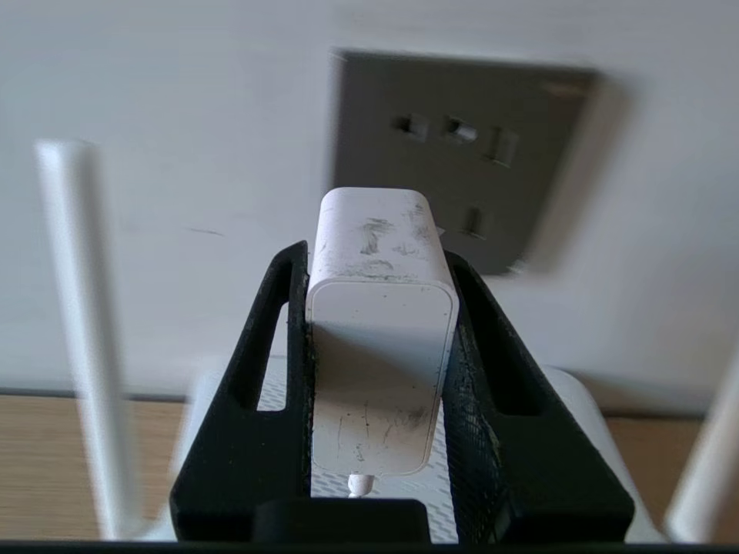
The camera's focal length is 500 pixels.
Operator: The white adapter at (381, 338) or the dark grey wall socket at (457, 154): which one is farther away from the camera?
Robot: dark grey wall socket
Operator: Please tell me the depth of point (543, 439) as seen from the camera. In inches, please. Just the number.
Robot: 3.0
Operator: Calculate the distance from point (367, 379) to the white adapter at (381, 338). In inches, please. Just the number.
Robot: 0.4
